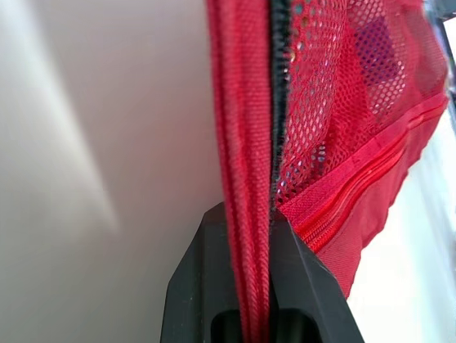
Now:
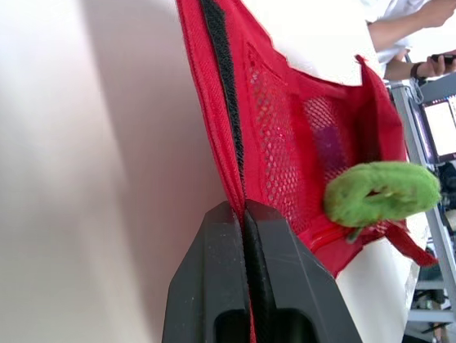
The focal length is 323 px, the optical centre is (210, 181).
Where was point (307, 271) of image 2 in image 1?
on the gripper
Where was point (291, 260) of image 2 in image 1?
on the gripper
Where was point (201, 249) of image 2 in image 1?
on the gripper
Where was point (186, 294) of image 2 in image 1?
on the gripper
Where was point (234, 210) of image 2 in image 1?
on the gripper
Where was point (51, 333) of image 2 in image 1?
out of view
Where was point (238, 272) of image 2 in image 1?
on the gripper
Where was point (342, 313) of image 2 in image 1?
on the gripper
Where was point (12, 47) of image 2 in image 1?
out of view
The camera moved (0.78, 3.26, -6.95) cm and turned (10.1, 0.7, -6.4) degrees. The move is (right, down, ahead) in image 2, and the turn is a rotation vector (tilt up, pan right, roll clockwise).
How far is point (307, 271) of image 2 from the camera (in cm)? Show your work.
Match in image 1: it moves with the camera, so can't triangulate
Estimated depth ≈ 6.4 cm
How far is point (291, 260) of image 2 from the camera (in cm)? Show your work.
Match in image 1: it moves with the camera, so can't triangulate
Estimated depth ≈ 6.6 cm
